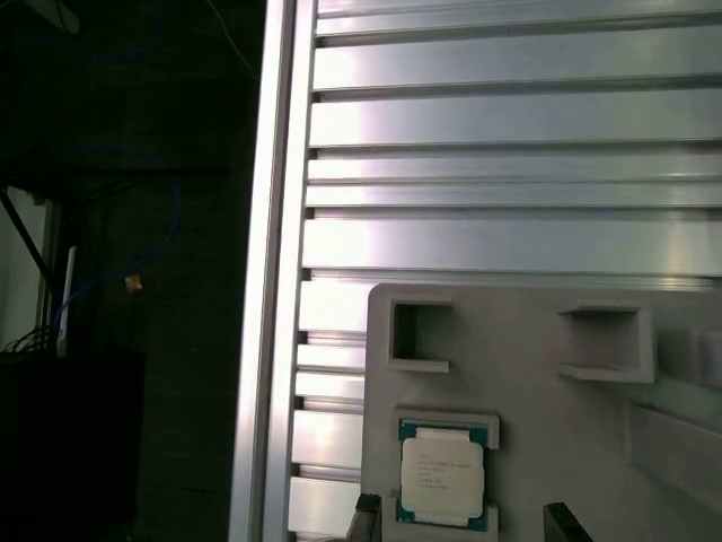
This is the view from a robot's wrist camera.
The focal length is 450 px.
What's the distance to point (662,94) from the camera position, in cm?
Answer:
26.4
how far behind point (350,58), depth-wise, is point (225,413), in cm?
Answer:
85.3
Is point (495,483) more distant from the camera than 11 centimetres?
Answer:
Yes
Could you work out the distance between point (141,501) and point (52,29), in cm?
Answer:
129.9
